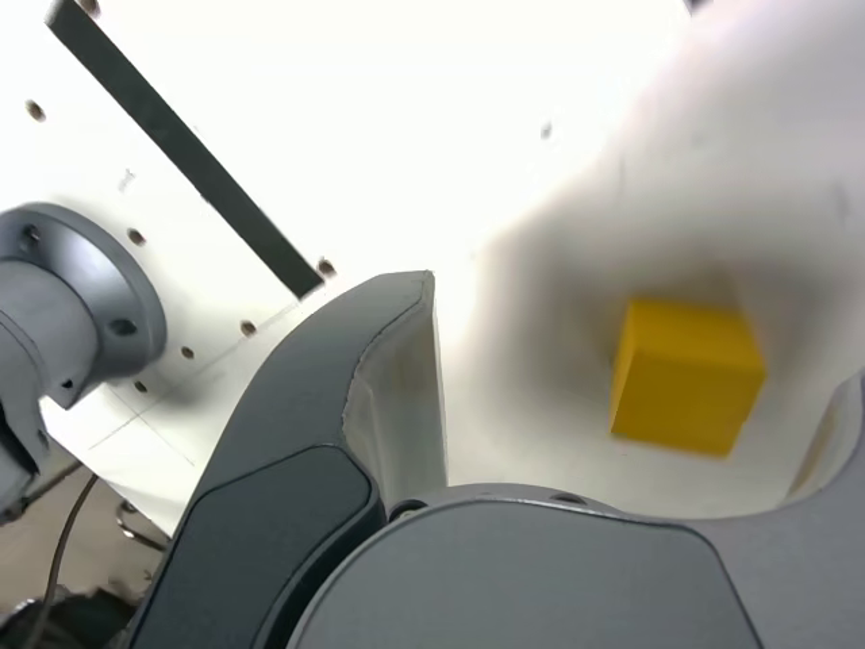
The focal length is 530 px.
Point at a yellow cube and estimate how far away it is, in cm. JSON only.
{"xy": [683, 375], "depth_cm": 17.0}
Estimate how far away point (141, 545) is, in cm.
192.8
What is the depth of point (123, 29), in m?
0.20
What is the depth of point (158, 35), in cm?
20.2
